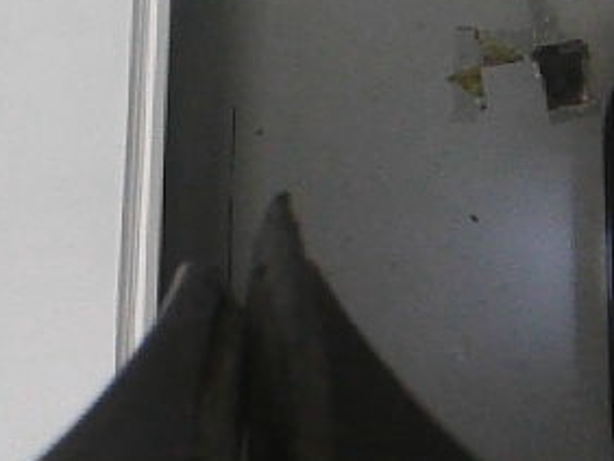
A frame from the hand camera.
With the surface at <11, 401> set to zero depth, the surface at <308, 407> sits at -294 millimeters.
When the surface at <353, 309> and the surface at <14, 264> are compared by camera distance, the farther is the surface at <353, 309>.
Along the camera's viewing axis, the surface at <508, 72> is 1041 millimeters out.
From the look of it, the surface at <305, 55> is 1096 millimeters from the camera.
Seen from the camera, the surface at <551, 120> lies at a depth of 1028 millimeters.
